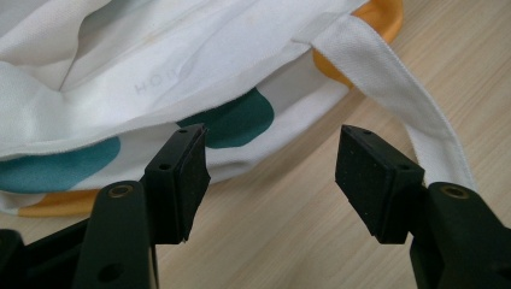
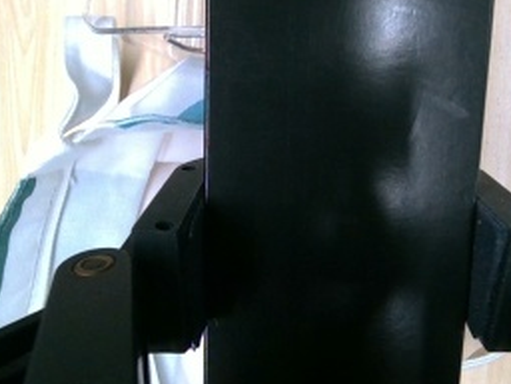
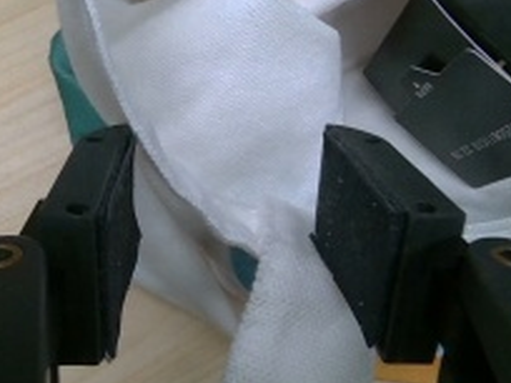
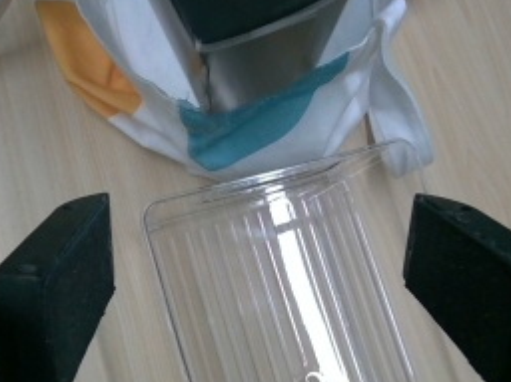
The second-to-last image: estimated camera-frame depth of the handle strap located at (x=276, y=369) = 9 centimetres
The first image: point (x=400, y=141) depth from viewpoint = 17 centimetres
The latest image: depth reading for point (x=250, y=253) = 29 centimetres
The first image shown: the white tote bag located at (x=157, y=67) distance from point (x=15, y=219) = 13 centimetres
